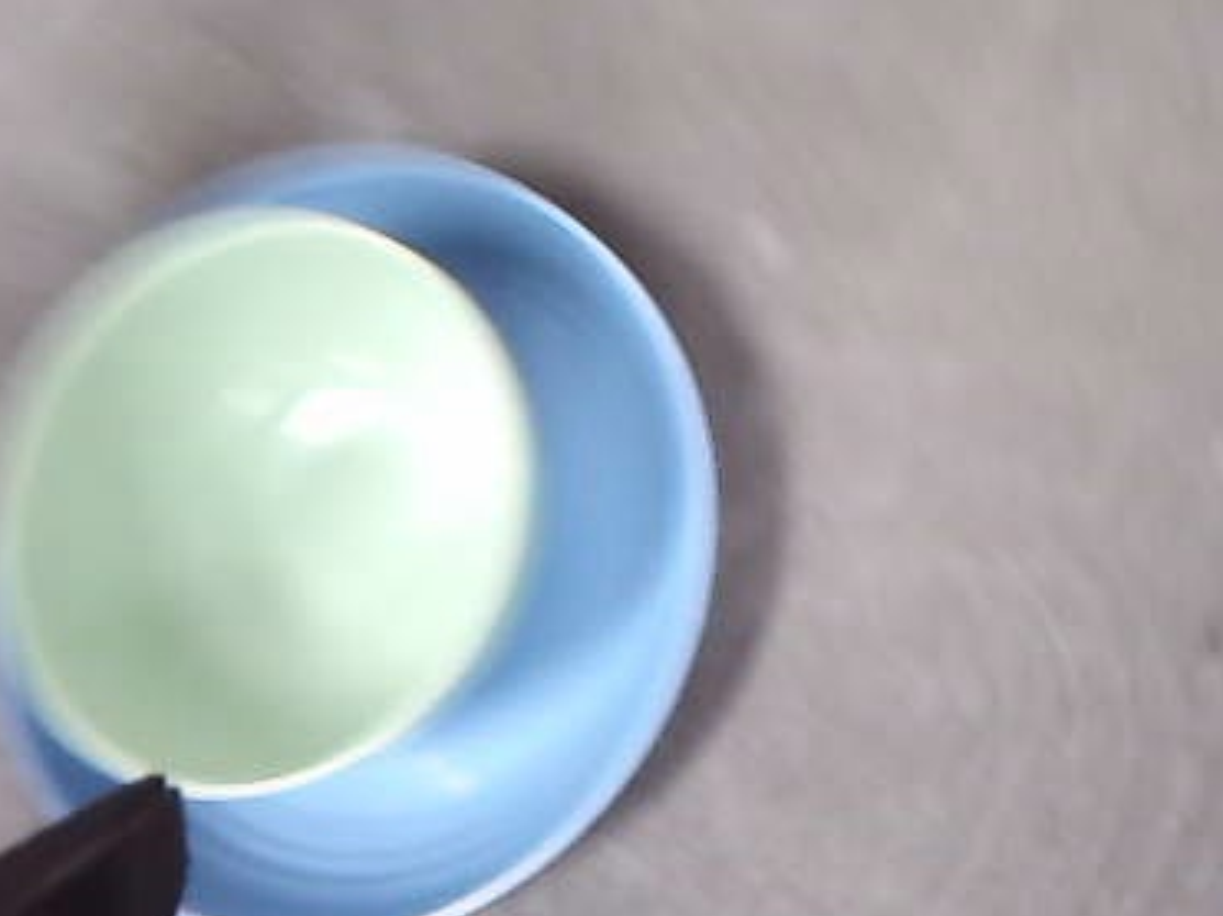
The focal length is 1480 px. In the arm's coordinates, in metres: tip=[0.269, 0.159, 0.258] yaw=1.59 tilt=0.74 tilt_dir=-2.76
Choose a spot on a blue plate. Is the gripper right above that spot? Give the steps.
Blue plate: pixel (621, 571)
Spot straight below the gripper: (1046, 899)
Gap right in the image ~ -0.098 m
Gap up in the image ~ 0.078 m
Image right, in the arm's axes = (cos(yaw), sin(yaw)) = (cos(1.59), sin(1.59)) = (-0.019, 1.000)
Image up, in the arm's axes = (-sin(yaw), cos(yaw)) = (-1.000, -0.019)
Move = gap right * image right + gap up * image up = -0.098 * (-0.019, 1.000) + 0.078 * (-1.000, -0.019) = (-0.076, -0.099) m
New position = tip + move = (0.269, 0.159) + (-0.076, -0.099) = (0.193, 0.060) m
Distance to move = sqrt((-0.076)**2 + (-0.099)**2) = 0.125 m
Lined up (within 0.02 m)? 0.125 >= 0.02, so no
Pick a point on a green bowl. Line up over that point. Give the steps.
Green bowl: pixel (265, 505)
Spot straight below the gripper: (1046, 899)
Gap right in the image ~ -0.195 m
Gap up in the image ~ 0.100 m
Image right, in the arm's axes = (cos(yaw), sin(yaw)) = (cos(1.59), sin(1.59)) = (-0.019, 1.000)
Image up, in the arm's axes = (-sin(yaw), cos(yaw)) = (-1.000, -0.019)
Move = gap right * image right + gap up * image up = -0.195 * (-0.019, 1.000) + 0.100 * (-1.000, -0.019) = (-0.096, -0.197) m
New position = tip + move = (0.269, 0.159) + (-0.096, -0.197) = (0.173, -0.038) m
Distance to move = sqrt((-0.096)**2 + (-0.197)**2) = 0.219 m
Lined up already (within 0.02 m)? 0.219 >= 0.02, so no
